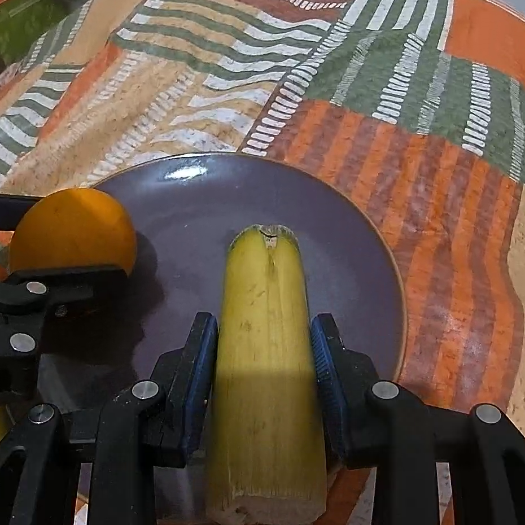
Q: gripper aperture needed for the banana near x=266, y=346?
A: approximately 3.0 cm
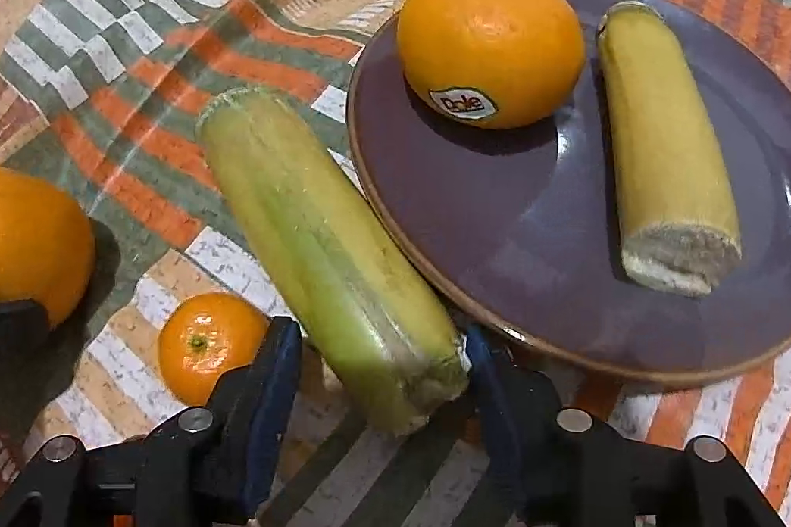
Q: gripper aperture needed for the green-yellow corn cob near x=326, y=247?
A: approximately 3.2 cm
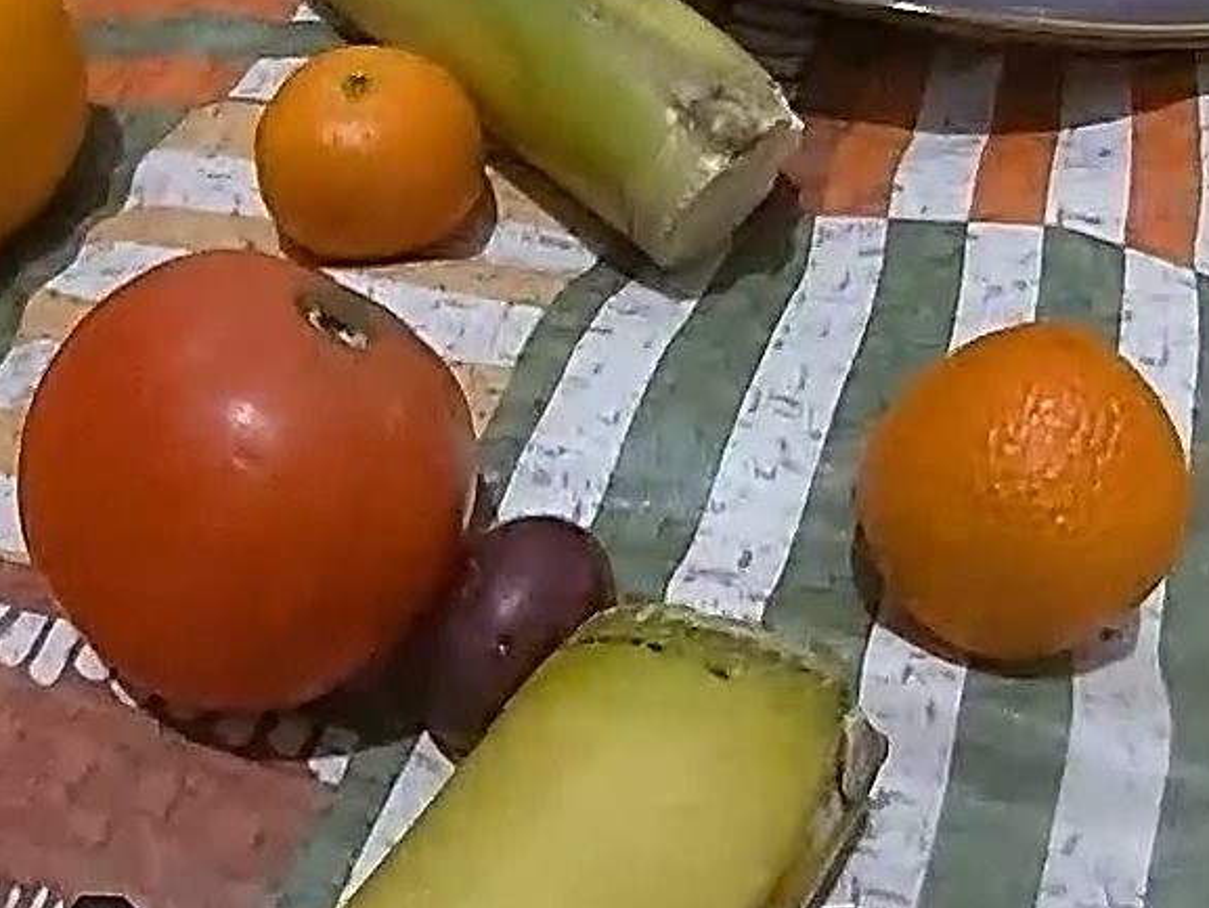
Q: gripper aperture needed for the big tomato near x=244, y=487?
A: approximately 4.9 cm
